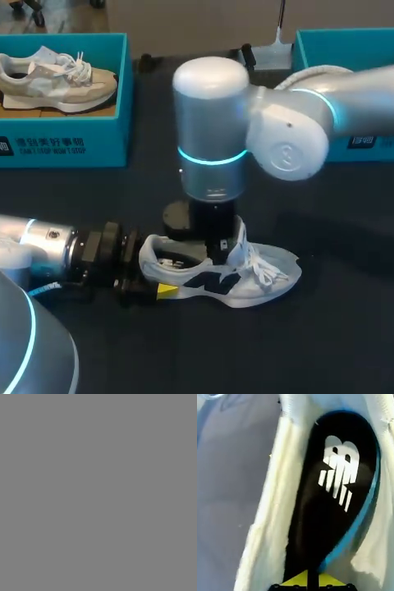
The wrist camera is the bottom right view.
### What's the z-distance of the black insole at (331, 487) from the camera? Measure in centimeters. Number only.
11.8

### Could you estimate how far pixel (238, 500) is from the camera? Measure in centimeters. Number only.
18.3

### How far away does pixel (365, 478) sit from the point where this was shot? Measure in centimeters. Number only.
10.6

### Okay, pixel (204, 466) versus pixel (236, 533): which one's closer to the camera?
pixel (236, 533)

